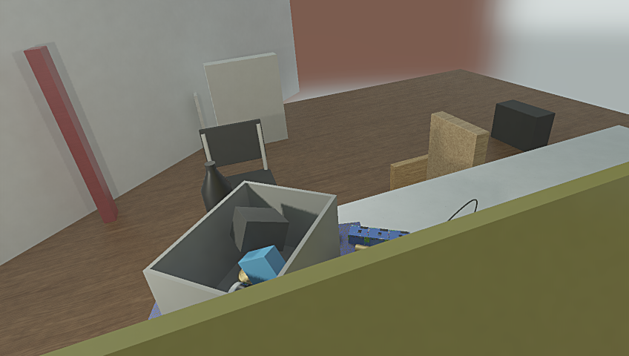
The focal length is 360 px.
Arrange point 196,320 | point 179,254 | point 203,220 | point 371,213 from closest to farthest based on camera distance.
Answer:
point 196,320
point 179,254
point 203,220
point 371,213

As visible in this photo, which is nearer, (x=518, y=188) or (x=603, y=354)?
(x=603, y=354)

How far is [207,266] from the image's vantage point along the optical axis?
961mm

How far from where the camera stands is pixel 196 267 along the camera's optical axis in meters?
0.92

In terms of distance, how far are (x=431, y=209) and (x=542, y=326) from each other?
2.514 feet

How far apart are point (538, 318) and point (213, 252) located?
76.2 cm

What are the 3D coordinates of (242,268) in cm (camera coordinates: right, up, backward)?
(-17.6, -22.1, -87.8)

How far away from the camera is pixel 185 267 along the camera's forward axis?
0.88 m

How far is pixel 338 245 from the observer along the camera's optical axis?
1.04 meters

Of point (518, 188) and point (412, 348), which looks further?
point (518, 188)

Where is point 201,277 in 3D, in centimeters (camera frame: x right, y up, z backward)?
(-29.9, -26.1, -94.4)

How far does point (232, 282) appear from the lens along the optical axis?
1019mm

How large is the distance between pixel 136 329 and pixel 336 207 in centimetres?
73.7

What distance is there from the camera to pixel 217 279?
101.1 centimetres

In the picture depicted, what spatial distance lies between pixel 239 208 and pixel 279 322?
68.0cm

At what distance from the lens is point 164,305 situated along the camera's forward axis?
2.671 feet

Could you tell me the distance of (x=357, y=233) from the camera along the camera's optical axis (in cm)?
111.2

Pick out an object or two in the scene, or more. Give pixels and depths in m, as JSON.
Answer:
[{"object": "box", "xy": [258, 228], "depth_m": 0.904}]
